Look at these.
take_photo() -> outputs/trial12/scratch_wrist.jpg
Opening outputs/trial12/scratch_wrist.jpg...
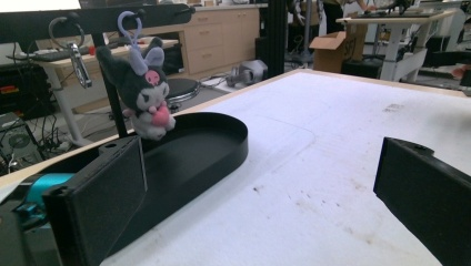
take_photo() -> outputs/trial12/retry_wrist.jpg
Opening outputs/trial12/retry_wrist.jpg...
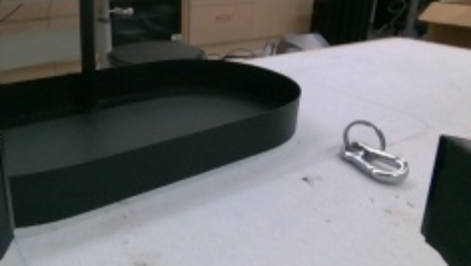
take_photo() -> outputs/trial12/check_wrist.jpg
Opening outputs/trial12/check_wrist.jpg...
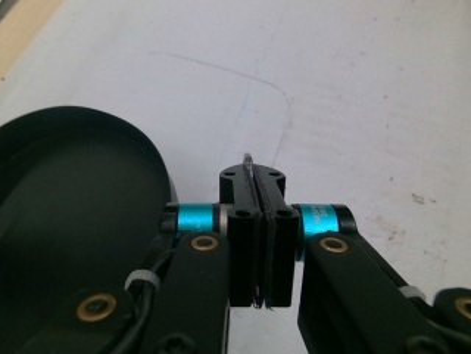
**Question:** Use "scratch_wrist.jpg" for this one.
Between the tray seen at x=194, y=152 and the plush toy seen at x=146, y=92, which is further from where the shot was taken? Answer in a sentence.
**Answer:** Of the plush toy seen at x=146, y=92 and the tray seen at x=194, y=152, the one sitting further away is the tray.

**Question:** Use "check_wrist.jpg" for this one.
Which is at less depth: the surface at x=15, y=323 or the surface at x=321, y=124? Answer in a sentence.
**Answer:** Out of the surface at x=15, y=323 and the surface at x=321, y=124, closest to the camera is the surface at x=15, y=323.

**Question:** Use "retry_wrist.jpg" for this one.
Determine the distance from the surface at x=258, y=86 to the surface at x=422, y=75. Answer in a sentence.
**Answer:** The surface at x=258, y=86 and the surface at x=422, y=75 sit about 22.8 centimeters from each other.

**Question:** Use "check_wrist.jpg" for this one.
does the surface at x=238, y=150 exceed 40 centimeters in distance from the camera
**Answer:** No

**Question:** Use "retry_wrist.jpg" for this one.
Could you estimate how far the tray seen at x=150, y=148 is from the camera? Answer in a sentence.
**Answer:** The tray seen at x=150, y=148 has a depth from the camera of 23.7 centimeters.

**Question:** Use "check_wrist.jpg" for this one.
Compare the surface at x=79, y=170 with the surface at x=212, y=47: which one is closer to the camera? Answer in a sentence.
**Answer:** Looking at the surface at x=79, y=170 and the surface at x=212, y=47, the camera sits closer to the surface at x=79, y=170.

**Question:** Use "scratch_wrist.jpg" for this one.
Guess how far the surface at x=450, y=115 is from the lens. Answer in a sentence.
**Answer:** The surface at x=450, y=115 appears at a camera distance of 41.6 centimeters.

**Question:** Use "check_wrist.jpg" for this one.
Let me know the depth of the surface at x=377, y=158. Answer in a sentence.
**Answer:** The range from the camera to the surface at x=377, y=158 is 23.3 centimeters.

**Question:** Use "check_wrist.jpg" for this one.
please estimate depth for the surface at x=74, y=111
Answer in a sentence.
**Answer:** From the lens, the surface at x=74, y=111 is about 21.6 centimeters away.

